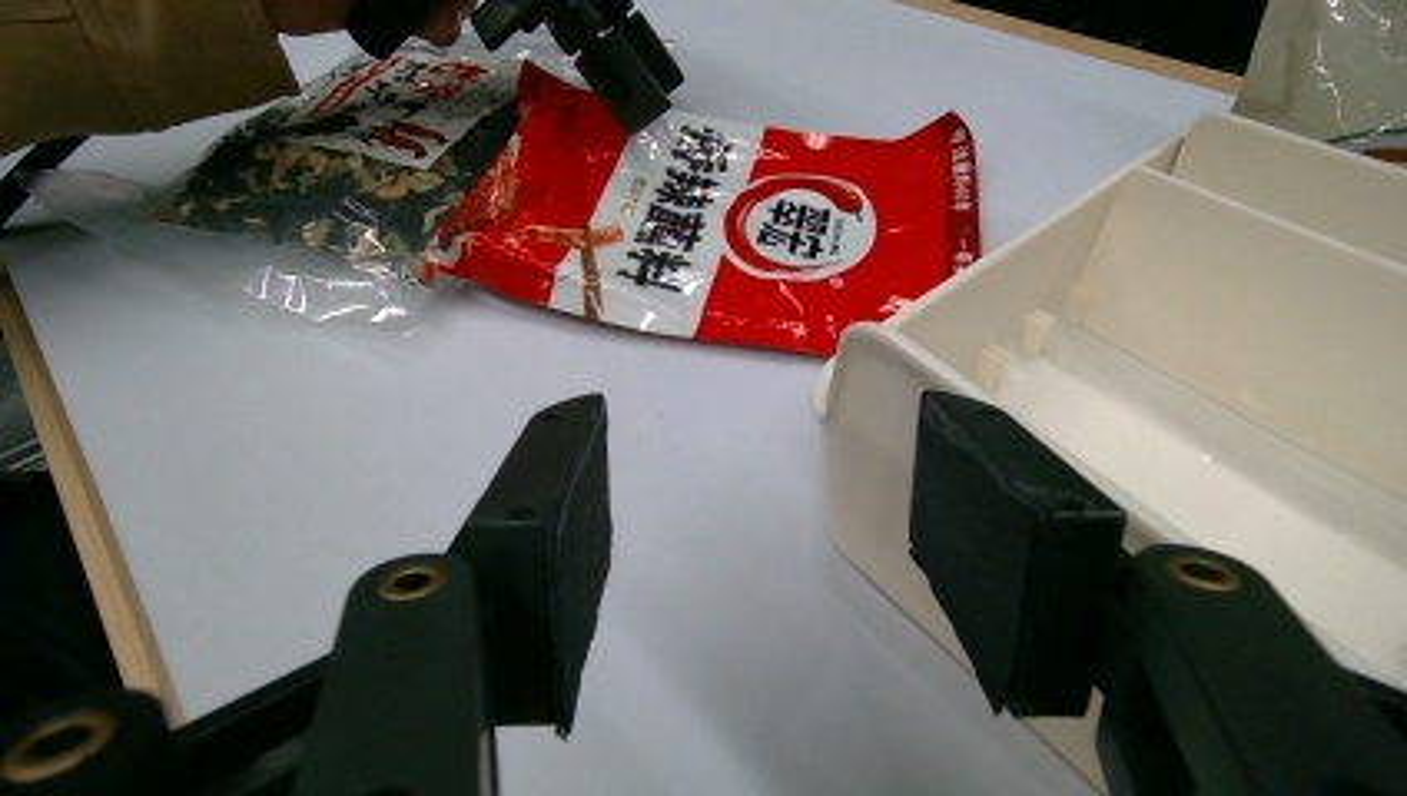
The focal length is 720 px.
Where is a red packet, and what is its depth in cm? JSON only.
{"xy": [715, 230], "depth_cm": 30.4}
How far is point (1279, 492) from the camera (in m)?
0.206
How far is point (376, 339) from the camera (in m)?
0.276
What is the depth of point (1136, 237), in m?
0.222
